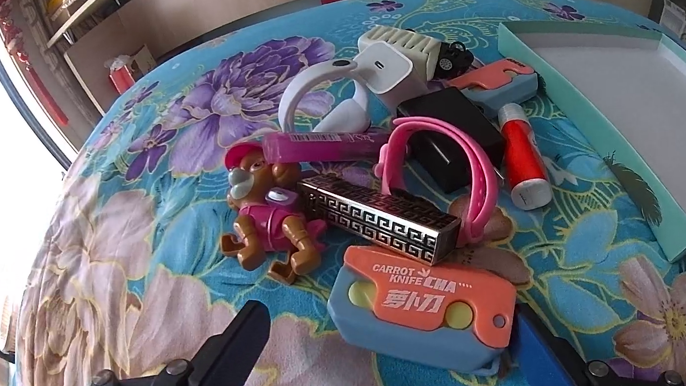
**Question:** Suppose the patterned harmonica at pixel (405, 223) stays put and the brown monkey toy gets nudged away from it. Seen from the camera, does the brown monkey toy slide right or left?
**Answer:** left

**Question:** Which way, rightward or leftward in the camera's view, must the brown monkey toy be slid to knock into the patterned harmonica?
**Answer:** rightward

